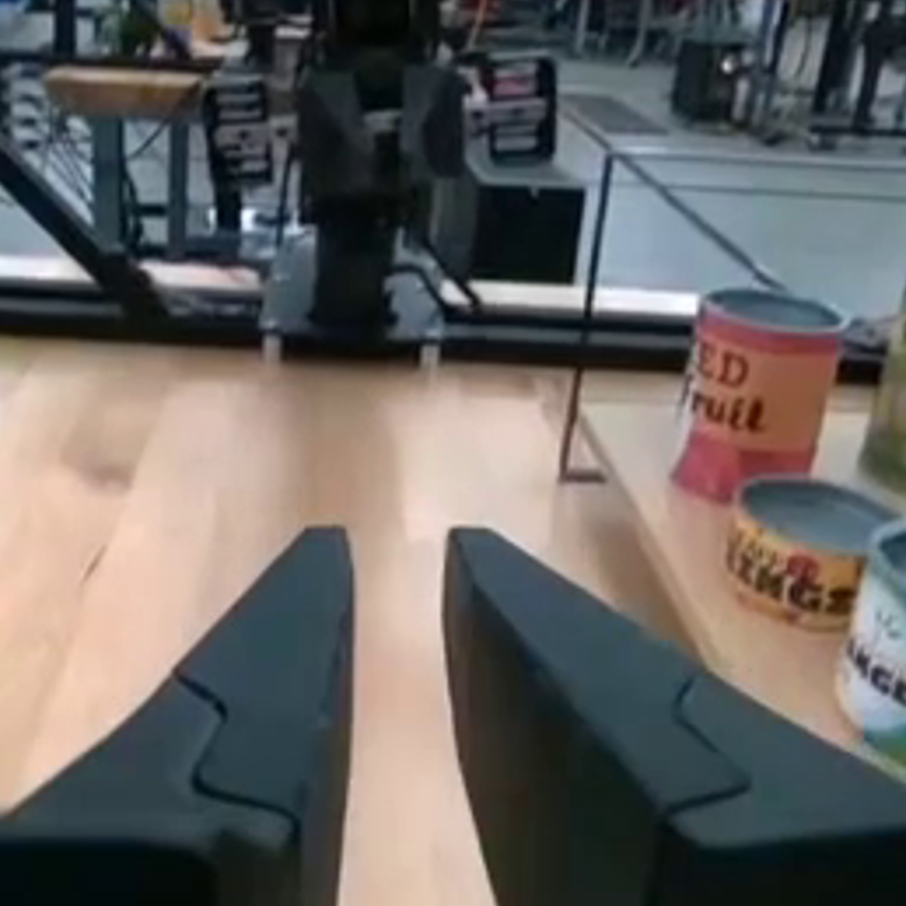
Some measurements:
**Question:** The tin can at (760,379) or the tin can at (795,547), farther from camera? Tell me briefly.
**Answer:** the tin can at (760,379)

